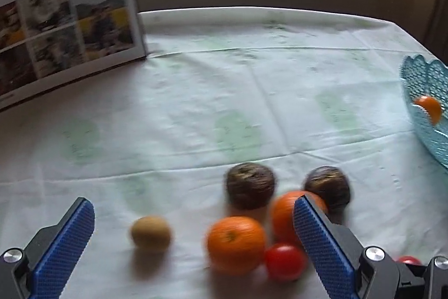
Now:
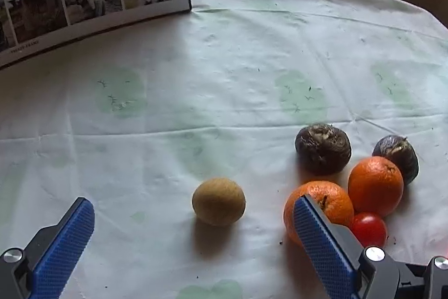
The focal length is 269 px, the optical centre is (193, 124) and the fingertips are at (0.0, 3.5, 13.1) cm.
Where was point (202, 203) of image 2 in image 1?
[136, 236]
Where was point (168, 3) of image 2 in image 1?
[126, 52]
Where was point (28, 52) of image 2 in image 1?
[6, 103]
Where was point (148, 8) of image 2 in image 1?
[108, 58]
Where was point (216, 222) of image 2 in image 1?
[150, 251]
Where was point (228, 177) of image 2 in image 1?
[162, 214]
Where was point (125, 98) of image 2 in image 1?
[85, 147]
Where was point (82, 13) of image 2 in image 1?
[50, 67]
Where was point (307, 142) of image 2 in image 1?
[231, 181]
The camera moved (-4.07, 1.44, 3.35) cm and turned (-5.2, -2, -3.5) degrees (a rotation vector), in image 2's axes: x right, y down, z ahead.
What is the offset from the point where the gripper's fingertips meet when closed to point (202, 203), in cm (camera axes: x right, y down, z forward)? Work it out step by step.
Same point in image 1: (136, 236)
Lens distortion: too large to triangulate
Depth: about 13.5 cm
Right of the camera = (x - centre x) * depth / focal length = (202 - 193) * 13.5 / 269 = 0.5 cm
Down from the camera = (y - centre y) * depth / focal length = (203 - 124) * 13.5 / 269 = 4.0 cm
From the fingertips = (right, down, depth) - fingertips = (0.5, 4.0, 13.5) - (0.0, 3.5, 13.1) = (0.5, 0.5, 0.4) cm
Between the fingers? yes
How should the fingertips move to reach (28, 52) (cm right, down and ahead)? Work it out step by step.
Same point in image 1: (6, 103)
Lens distortion: too large to triangulate
Depth: about 25.4 cm
Right of the camera: about -18.6 cm
Down from the camera: about -8.2 cm
From the fingertips = (right, down, depth) - fingertips = (-18.6, -8.2, 25.4) - (0.0, 3.5, 13.1) = (-18.6, -11.7, 12.3) cm
Between the fingers? no
